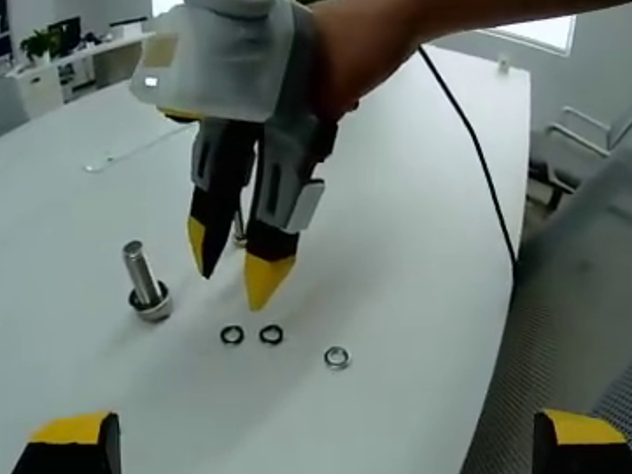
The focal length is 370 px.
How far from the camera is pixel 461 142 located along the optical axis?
61.2 cm

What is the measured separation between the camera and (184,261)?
0.332 m

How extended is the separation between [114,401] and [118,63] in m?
3.131

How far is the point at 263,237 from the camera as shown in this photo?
0.705 ft

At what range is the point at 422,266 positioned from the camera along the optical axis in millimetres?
336

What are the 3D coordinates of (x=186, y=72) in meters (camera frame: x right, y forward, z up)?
(-0.051, 0.132, 0.067)

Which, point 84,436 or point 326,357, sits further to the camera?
point 326,357

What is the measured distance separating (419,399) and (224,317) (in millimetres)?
158

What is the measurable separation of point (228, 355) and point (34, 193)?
44.7 cm

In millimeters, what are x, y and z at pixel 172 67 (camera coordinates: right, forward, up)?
(-59, 134, 71)

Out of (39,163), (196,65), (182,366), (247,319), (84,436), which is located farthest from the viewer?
(39,163)

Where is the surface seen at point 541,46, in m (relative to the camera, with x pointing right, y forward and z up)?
(1.566, 1.986, 1.356)

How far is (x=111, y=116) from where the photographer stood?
71.9 centimetres

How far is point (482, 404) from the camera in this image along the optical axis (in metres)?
0.220

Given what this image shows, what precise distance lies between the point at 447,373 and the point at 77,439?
0.778ft

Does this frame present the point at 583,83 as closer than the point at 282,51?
No

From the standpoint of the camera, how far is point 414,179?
1.567 feet

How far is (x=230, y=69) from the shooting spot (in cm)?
13.6

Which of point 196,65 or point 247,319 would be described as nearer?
point 196,65

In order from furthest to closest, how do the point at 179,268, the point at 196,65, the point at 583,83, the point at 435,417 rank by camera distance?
the point at 583,83
the point at 179,268
the point at 435,417
the point at 196,65

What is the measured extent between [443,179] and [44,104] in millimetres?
2362

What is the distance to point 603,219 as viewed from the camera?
283 mm

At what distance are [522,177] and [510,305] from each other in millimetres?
295
